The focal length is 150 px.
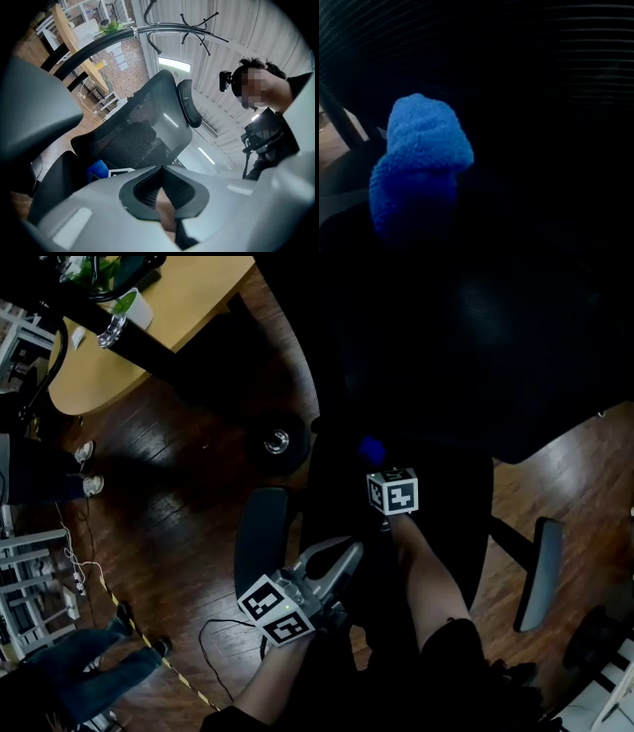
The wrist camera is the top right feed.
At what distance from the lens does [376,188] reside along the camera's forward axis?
70 millimetres

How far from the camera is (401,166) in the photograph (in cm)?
7.4

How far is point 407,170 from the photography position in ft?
0.246

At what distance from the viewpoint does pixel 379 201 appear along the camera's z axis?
0.227 ft

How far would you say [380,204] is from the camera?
69 mm

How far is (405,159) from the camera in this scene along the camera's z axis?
75 millimetres

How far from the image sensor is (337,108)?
25.7cm

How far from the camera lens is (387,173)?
7.1 centimetres

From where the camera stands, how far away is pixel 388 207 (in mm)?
70
